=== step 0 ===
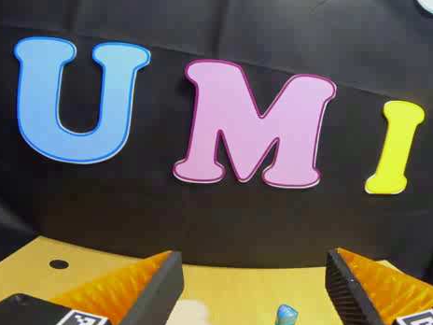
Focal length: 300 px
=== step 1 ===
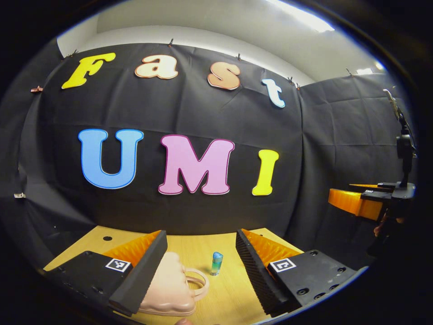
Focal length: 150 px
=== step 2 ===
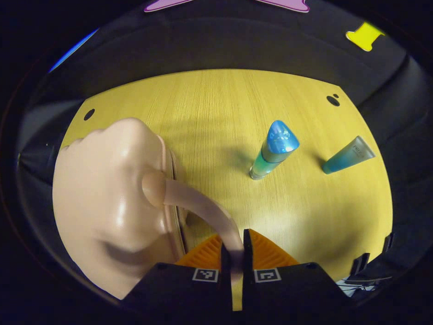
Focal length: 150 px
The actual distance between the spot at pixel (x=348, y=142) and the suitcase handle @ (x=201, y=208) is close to 434 millimetres.
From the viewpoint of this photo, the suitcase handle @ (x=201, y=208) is 110 millimetres away.
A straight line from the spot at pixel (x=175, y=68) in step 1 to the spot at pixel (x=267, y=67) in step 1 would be 940 millimetres long.
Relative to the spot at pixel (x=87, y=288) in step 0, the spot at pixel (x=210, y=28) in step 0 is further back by 544 millimetres.
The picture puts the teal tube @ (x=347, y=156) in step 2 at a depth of 184 millimetres.
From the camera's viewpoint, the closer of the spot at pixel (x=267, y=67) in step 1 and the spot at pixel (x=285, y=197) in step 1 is the spot at pixel (x=285, y=197) in step 1.
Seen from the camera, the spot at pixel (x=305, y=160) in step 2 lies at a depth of 273 millimetres.
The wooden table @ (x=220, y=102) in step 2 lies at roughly 332 millimetres from the camera.
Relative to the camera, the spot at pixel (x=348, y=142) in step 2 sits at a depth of 290 millimetres.
